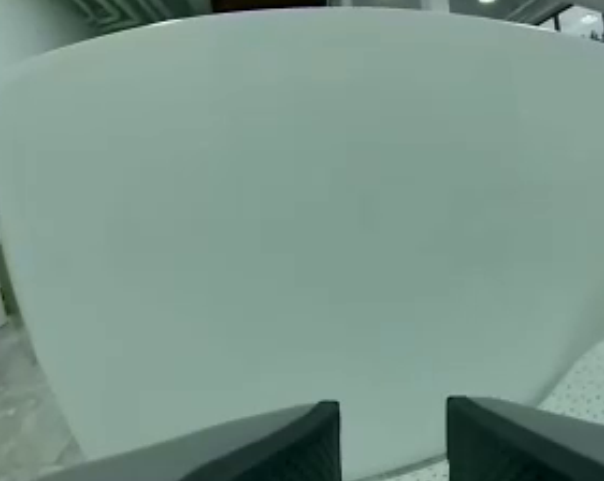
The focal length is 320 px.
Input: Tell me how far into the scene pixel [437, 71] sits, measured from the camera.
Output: approx. 30 centimetres
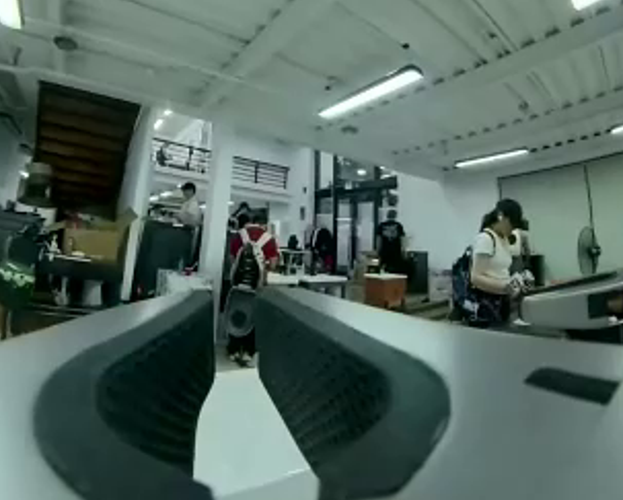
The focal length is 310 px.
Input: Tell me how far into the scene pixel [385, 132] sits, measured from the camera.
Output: approx. 444 centimetres
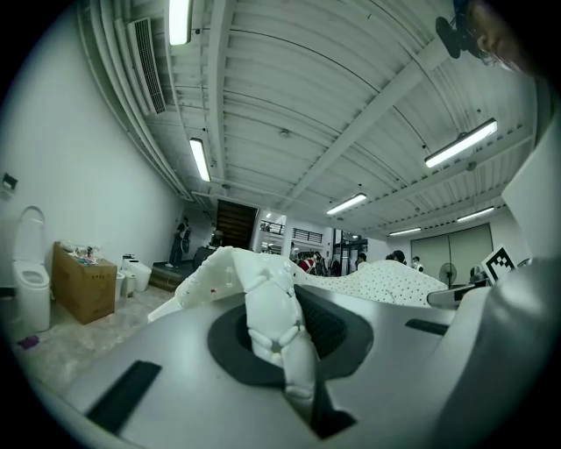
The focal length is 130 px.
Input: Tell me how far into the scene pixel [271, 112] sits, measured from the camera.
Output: approx. 137 centimetres
